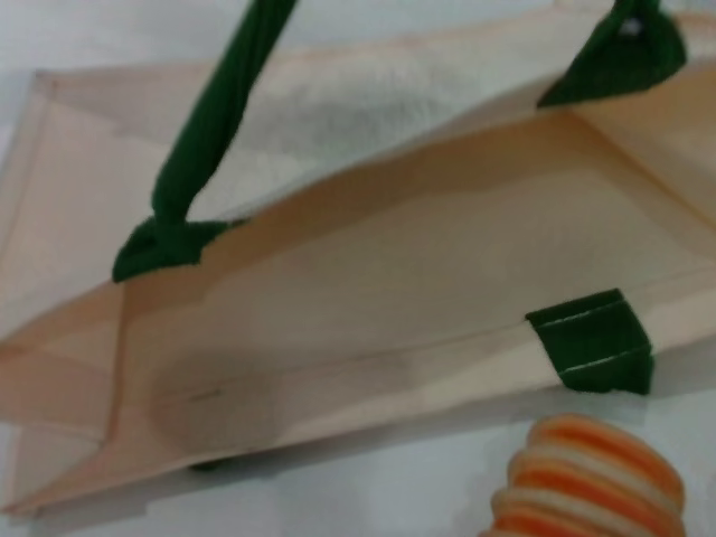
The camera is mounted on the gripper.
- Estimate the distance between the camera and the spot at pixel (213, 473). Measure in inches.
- Approx. 10.7 in.
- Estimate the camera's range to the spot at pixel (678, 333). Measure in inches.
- Approx. 11.3 in.
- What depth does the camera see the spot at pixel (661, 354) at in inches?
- Approx. 11.4 in.
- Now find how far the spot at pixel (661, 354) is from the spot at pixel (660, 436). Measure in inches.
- Approx. 1.6 in.
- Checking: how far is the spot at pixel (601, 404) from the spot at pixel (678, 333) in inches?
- Approx. 1.9 in.
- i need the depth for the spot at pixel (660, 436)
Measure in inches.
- Approx. 10.4 in.
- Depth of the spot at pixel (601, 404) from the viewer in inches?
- Approx. 10.7 in.
